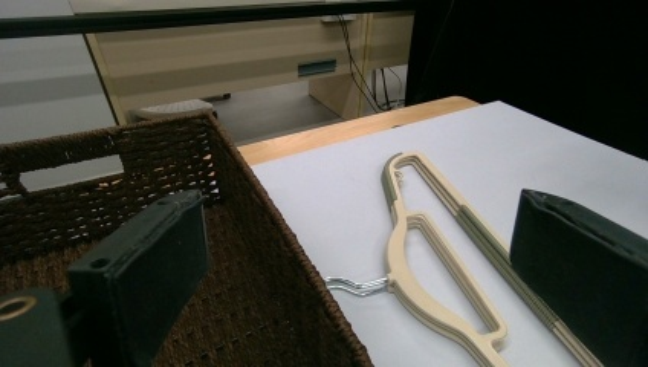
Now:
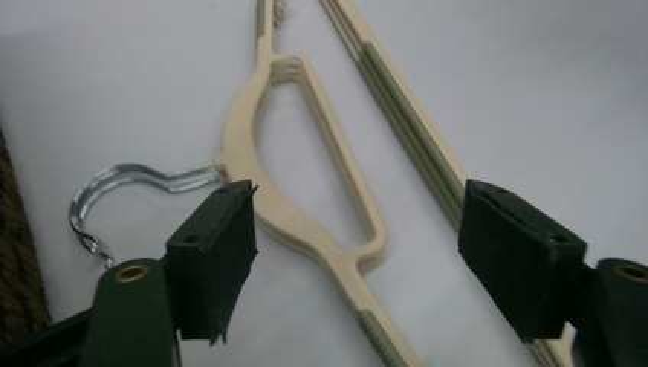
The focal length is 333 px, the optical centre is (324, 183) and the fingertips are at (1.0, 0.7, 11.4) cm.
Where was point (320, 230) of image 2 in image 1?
[462, 321]
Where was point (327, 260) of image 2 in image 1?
[473, 340]
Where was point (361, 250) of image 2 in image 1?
[492, 335]
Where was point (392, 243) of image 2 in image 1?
[509, 335]
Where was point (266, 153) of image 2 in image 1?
[414, 273]
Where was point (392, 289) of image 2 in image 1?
[517, 365]
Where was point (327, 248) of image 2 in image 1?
[471, 333]
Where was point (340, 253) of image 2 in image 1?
[479, 336]
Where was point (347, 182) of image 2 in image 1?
[469, 293]
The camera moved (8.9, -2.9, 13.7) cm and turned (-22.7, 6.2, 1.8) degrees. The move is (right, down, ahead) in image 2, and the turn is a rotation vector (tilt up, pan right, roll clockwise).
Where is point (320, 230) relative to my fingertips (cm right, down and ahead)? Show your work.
Same point in image 1: (462, 321)
Lens distortion: small
Corrected for the turn = (462, 321) rotated by (22.7, -6.2, -1.8) degrees = (415, 176)
Shift in x = 415 - 320 = 95 px
Pixels from centre = 415 - 324 = 91 px
Depth = (focal length · move right - pixels from centre · move ahead) / shift = (333 · 8.9 - 91 · 13.7) / 95 = (2963.7 - 1246.7) / 95 = 1717 / 95 = 18.1 cm
Right of the camera = (x - centre x) · depth / focal length = (320 - 324) · 18.1 / 333 = -0.2 cm
Down from the camera = (y - centre y) · depth / focal length = (230 - 183) · 18.1 / 333 = 2.6 cm
From the fingertips = (right, down, depth) - fingertips = (-0.2, 2.6, 18.1) - (1.0, 0.7, 11.4) = (-1.2, 1.9, 6.7) cm
If I closed now, would that point be between the fingertips? no
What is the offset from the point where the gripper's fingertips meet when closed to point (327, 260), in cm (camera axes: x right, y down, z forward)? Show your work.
Same point in image 1: (473, 340)
Lens distortion: small
Corrected for the turn = (473, 340) rotated by (22.7, -6.2, -1.8) degrees = (422, 191)
Shift in x = 422 - 327 = 95 px
Pixels from centre = 422 - 324 = 98 px
Depth = (focal length · move right - pixels from centre · move ahead) / shift = (333 · 8.9 - 98 · 13.7) / 95 = (2963.7 - 1342.6) / 95 = 1621.1 / 95 = 17.1 cm
Right of the camera = (x - centre x) · depth / focal length = (327 - 324) · 17.1 / 333 = 0.2 cm
Down from the camera = (y - centre y) · depth / focal length = (260 - 183) · 17.1 / 333 = 4.0 cm
From the fingertips = (right, down, depth) - fingertips = (0.2, 4.0, 17.1) - (1.0, 0.7, 11.4) = (-0.8, 3.3, 5.7) cm
If I closed now, would that point be between the fingertips? no
